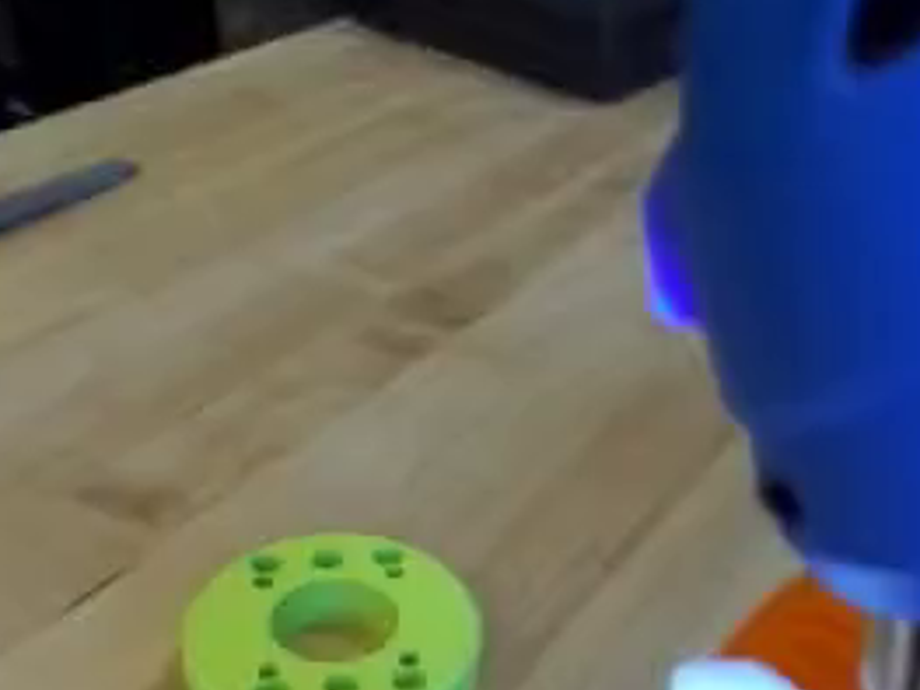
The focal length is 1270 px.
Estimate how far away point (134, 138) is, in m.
0.705
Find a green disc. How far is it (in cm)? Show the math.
Position in the image: (330, 635)
Endpoints: (183, 651), (480, 651)
Apparent span = 480 - 183 = 297 px
Physical span ~ 8.6 cm
Distance = focal length * physical span / apparent span = 1270 * 8.6 / 297 = 36.8 cm
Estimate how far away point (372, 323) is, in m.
0.569
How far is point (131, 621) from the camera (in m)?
0.402
